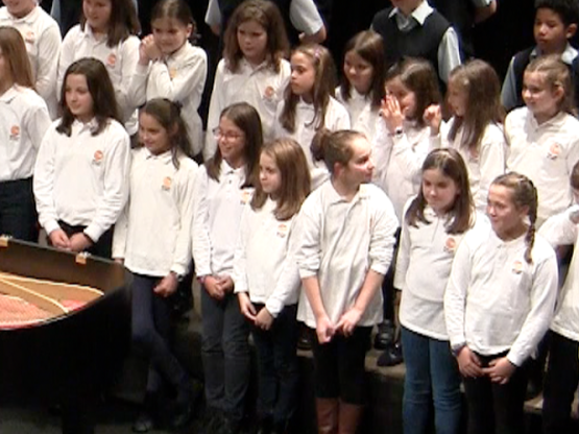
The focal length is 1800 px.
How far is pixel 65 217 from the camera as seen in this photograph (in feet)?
24.7

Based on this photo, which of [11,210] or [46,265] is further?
[11,210]

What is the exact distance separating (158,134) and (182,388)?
1097mm

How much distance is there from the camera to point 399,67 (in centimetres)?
718

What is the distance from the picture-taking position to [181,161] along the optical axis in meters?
7.44

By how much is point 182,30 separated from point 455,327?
1813 mm

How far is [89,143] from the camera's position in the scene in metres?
7.46

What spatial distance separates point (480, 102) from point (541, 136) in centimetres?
27

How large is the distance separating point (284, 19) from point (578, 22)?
4.09 feet

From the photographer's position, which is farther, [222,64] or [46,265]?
[222,64]

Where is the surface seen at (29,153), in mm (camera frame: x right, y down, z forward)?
(-1122, -273, 7722)

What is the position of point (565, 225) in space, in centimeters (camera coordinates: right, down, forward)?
(104, 3, 692)

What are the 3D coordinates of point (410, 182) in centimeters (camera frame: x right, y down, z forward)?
(48, -14, 730)

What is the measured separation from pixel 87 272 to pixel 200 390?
141cm

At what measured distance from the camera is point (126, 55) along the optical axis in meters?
7.85

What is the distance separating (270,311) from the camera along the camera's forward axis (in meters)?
7.17

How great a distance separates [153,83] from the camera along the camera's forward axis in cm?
771

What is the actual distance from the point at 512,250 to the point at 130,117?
2.03m

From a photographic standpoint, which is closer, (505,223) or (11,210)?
(505,223)

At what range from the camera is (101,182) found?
24.5 ft

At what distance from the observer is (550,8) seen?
7.20m
